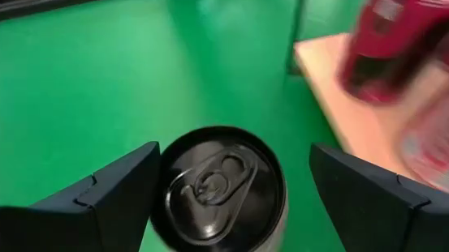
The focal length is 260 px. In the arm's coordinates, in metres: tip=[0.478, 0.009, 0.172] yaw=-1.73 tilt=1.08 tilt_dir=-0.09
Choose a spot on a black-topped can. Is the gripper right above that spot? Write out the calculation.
Black-topped can: at (220, 212)
Going straight down, the gripper lands at: (235, 158)
Offset right in the image ≈ -0.008 m
Offset up in the image ≈ -0.021 m
Image right, in the arm's axes = (cos(yaw), sin(yaw)) = (cos(-1.73), sin(-1.73)) = (-0.159, -0.987)
Image up, in the arm's axes = (-sin(yaw), cos(yaw)) = (0.987, -0.159)
Move = offset right * image right + offset up * image up = -0.008 * (-0.159, -0.987) + (-0.021) * (0.987, -0.159) = (-0.019, 0.011) m
Target = tip + move = (0.478, 0.009) + (-0.019, 0.011) = (0.459, 0.020) m
Length of the move = sqrt((-0.019)^2 + 0.011^2) = 0.022 m
Lined up (within 0.02 m)? 0.022 >= 0.02, so no
